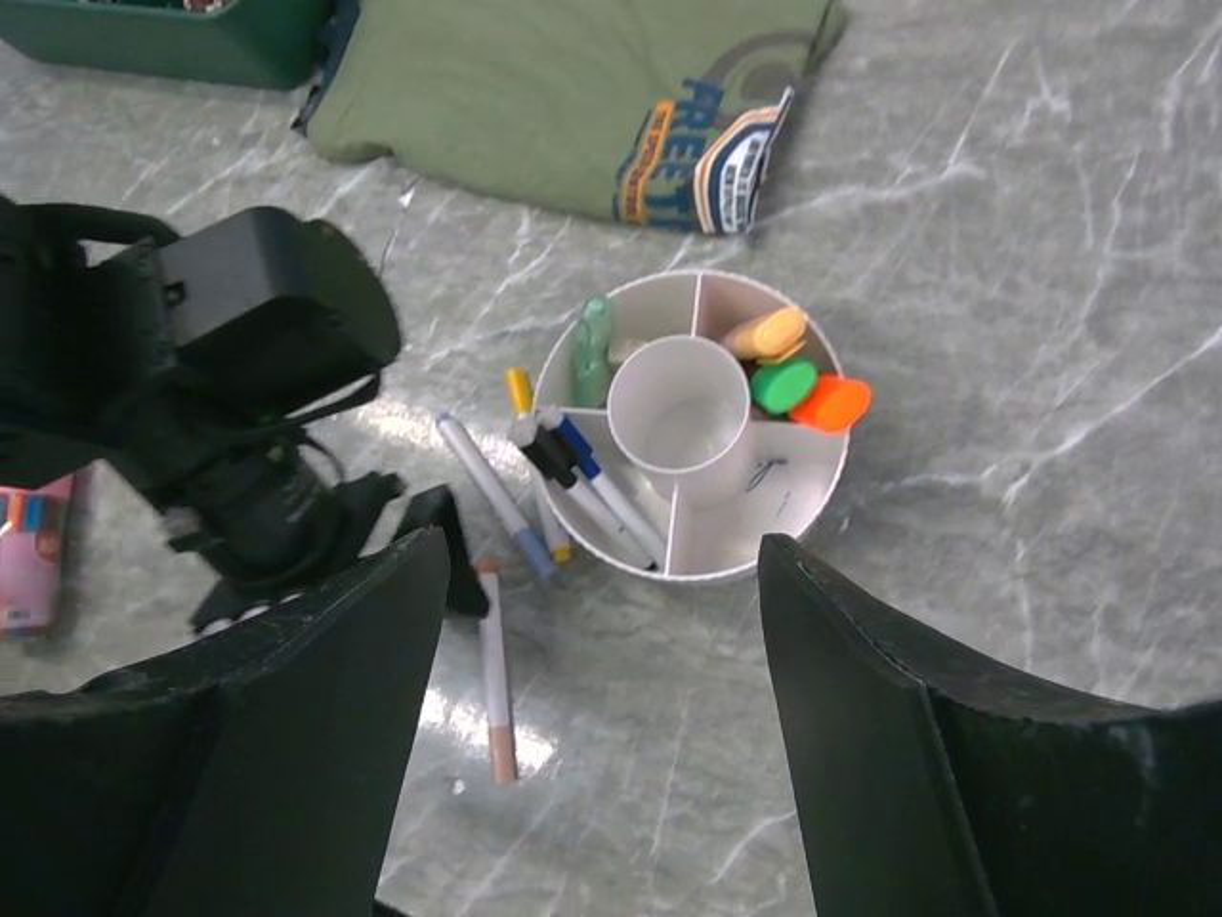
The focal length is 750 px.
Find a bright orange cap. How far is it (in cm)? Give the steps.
Pixel: (835, 402)
Edge pixels: (815, 429), (854, 379)
Apparent span = √((854 - 815)² + (429 - 379)²) = 63 px
Physical span ≈ 2.6 cm
Depth = focal length · physical span / apparent span = 750 · 2.6 / 63 = 31.0 cm
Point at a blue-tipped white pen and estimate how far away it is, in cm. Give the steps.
Pixel: (493, 493)
Edge pixels: (441, 413), (553, 575)
Apparent span = √((553 - 441)² + (575 - 413)²) = 197 px
Physical span ≈ 12.5 cm
Depth = focal length · physical span / apparent span = 750 · 12.5 / 197 = 47.6 cm
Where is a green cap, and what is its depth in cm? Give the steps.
Pixel: (779, 388)
Edge pixels: (757, 406), (806, 357)
Apparent span = √((806 - 757)² + (406 - 357)²) = 69 px
Physical span ≈ 2.8 cm
Depth = focal length · physical span / apparent span = 750 · 2.8 / 69 = 30.4 cm
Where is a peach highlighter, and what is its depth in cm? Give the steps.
Pixel: (774, 335)
Edge pixels: (758, 316), (776, 360)
Apparent span = √((776 - 758)² + (360 - 316)²) = 48 px
Physical span ≈ 2.0 cm
Depth = focal length · physical span / apparent span = 750 · 2.0 / 48 = 31.2 cm
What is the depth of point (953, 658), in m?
0.085
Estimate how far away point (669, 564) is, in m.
0.336
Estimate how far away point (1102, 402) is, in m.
0.405
